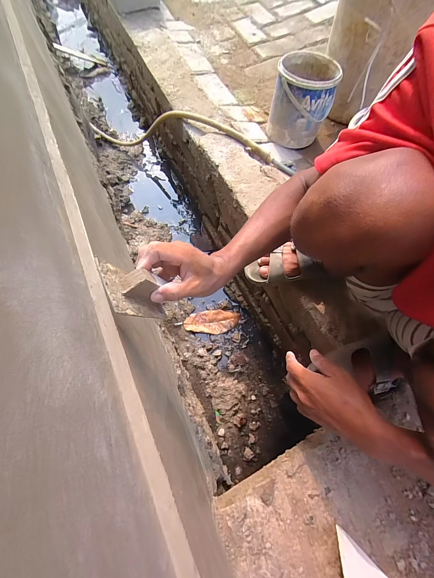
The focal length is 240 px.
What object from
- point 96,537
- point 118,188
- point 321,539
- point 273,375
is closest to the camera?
point 96,537

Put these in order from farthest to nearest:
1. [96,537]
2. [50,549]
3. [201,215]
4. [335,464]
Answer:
1. [201,215]
2. [335,464]
3. [96,537]
4. [50,549]

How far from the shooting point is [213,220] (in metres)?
0.931

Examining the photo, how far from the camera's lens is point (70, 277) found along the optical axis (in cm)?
26.8

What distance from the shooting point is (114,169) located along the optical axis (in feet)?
3.847

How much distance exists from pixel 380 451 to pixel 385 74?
92.4 cm

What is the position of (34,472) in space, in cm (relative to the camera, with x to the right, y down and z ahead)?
(-9.2, 9.2, 12.2)

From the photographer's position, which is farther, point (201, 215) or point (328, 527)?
point (201, 215)

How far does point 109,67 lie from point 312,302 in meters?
1.782

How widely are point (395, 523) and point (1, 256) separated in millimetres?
608

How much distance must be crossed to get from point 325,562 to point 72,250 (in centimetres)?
54.2

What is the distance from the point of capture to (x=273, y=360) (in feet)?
2.860

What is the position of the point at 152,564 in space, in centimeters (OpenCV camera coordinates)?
(-4.9, 21.1, 18.5)

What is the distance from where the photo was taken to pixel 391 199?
180 mm

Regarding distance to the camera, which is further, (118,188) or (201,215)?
(118,188)

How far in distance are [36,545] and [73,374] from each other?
102mm

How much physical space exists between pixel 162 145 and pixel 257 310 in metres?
0.882

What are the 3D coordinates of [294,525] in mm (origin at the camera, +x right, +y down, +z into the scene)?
(112, 340, 348)

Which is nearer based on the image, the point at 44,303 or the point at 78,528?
the point at 78,528

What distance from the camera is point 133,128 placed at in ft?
4.179

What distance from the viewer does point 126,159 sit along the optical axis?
3.957 ft

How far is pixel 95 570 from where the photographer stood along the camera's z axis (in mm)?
130

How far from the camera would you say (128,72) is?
1.217 meters
